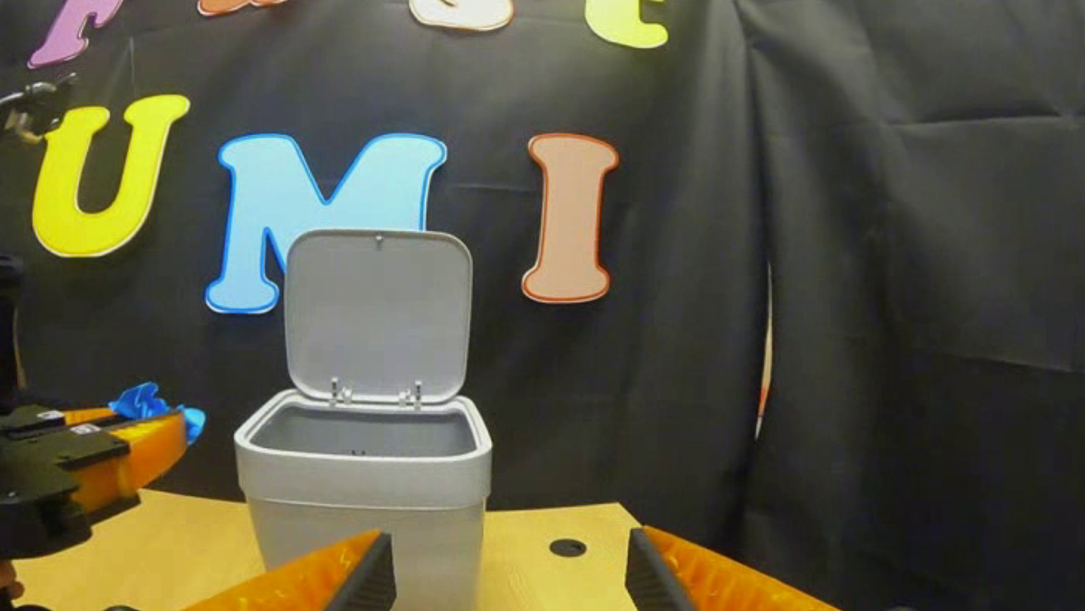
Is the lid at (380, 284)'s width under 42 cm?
yes
